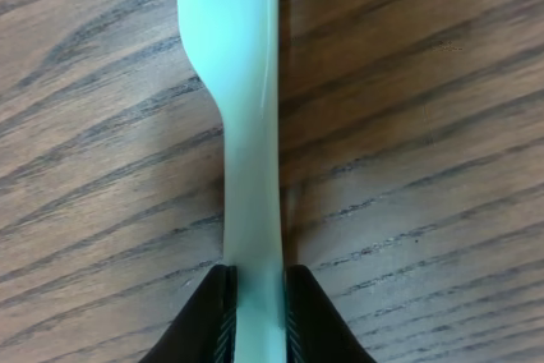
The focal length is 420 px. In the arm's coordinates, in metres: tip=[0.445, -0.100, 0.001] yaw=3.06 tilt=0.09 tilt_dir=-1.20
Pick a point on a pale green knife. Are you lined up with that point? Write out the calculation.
Pale green knife: at (235, 95)
Going straight down, the gripper lands at: (255, 275)
Offset right in the image ~ -0.005 m
Offset up in the image ~ 0.043 m
Image right, in the arm's axes = (cos(yaw), sin(yaw)) = (cos(3.06), sin(3.06)) = (-0.997, 0.082)
Image up, in the arm's axes = (-sin(yaw), cos(yaw)) = (-0.082, -0.997)
Move = offset right * image right + offset up * image up = -0.005 * (-0.997, 0.082) + 0.043 * (-0.082, -0.997) = (0.001, -0.043) m
Goal = tip + move = (0.445, -0.100) + (0.001, -0.043) = (0.446, -0.143) m
Length of the move = sqrt(0.001**2 + (-0.043)**2) = 0.043 m
Lined up (within 0.02 m)? 0.043 >= 0.02, so no
